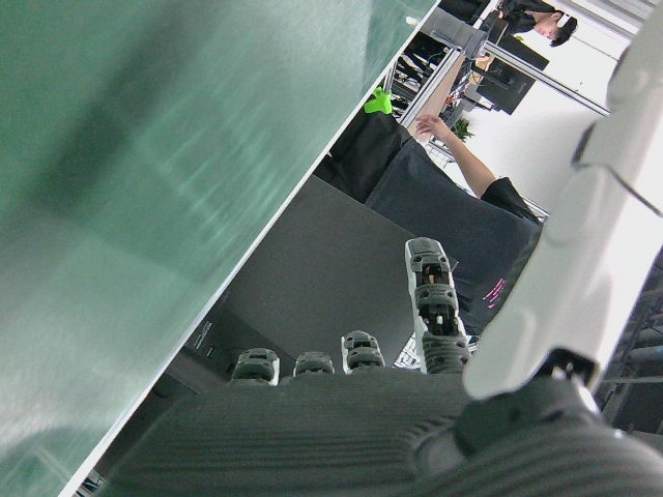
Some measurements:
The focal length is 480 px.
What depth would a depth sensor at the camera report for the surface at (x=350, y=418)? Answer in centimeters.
8.6 centimetres

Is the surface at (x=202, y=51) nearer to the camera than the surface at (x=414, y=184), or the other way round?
the surface at (x=202, y=51)

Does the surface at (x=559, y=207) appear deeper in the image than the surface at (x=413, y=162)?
no

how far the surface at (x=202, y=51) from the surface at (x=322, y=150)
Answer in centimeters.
16.9 centimetres

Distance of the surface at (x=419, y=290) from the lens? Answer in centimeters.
20.5 centimetres

